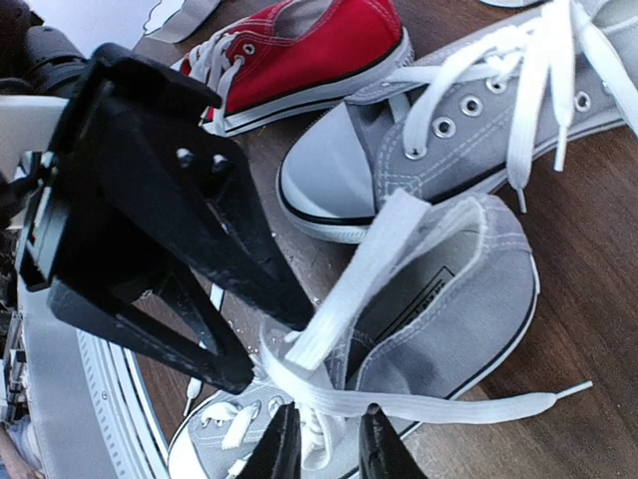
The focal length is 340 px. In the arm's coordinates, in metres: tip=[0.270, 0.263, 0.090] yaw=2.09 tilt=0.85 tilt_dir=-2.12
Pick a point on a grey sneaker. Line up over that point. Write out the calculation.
Grey sneaker: pixel (460, 122)
Spot straight below the gripper: (344, 411)
Error right in the image: about 0.047 m
Error up in the image: about 0.109 m
Image right, in the arm's axes = (cos(yaw), sin(yaw)) = (cos(2.09), sin(2.09)) = (-0.496, 0.868)
Image up, in the arm's axes = (-sin(yaw), cos(yaw)) = (-0.868, -0.496)
Move = error right * image right + error up * image up = 0.047 * (-0.496, 0.868) + 0.109 * (-0.868, -0.496) = (-0.118, -0.013) m
Target = tip + move = (0.270, 0.263) + (-0.118, -0.013) = (0.152, 0.250) m
Distance to move = sqrt((-0.118)^2 + (-0.013)^2) = 0.119 m
Lined up to begin with (within 0.02 m)? 0.119 >= 0.02, so no
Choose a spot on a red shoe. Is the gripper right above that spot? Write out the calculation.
Red shoe: pixel (289, 60)
Spot straight below the gripper: (344, 411)
Error right in the image: about -0.044 m
Error up in the image: about 0.195 m
Image right, in the arm's axes = (cos(yaw), sin(yaw)) = (cos(2.09), sin(2.09)) = (-0.496, 0.868)
Image up, in the arm's axes = (-sin(yaw), cos(yaw)) = (-0.868, -0.496)
Move = error right * image right + error up * image up = -0.044 * (-0.496, 0.868) + 0.195 * (-0.868, -0.496) = (-0.147, -0.135) m
Target = tip + move = (0.270, 0.263) + (-0.147, -0.135) = (0.123, 0.128) m
Distance to move = sqrt((-0.147)^2 + (-0.135)^2) = 0.200 m
Lined up (within 0.02 m)? 0.200 >= 0.02, so no
